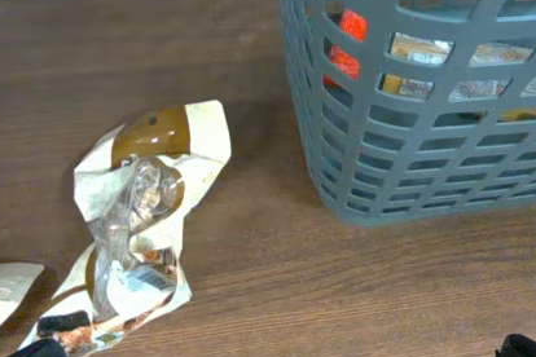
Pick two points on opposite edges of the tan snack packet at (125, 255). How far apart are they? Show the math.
True size: about 19.5 cm
Edge pixels: (97, 351), (169, 109)
Size in pixels = sqrt((169 - 97)^2 + (351 - 109)^2) = 252 px
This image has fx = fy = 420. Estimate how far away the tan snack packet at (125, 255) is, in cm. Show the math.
Distance from the camera = focal length * true size / size in pixels = 420 * 19.5 / 252 = 32.5 cm
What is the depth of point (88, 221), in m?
0.319
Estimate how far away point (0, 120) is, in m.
0.404
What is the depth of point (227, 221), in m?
0.361
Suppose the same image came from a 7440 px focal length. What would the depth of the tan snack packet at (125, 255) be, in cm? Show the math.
Distance from the camera = focal length * true size / size in pixels = 7440 * 19.5 / 252 = 575.7 cm
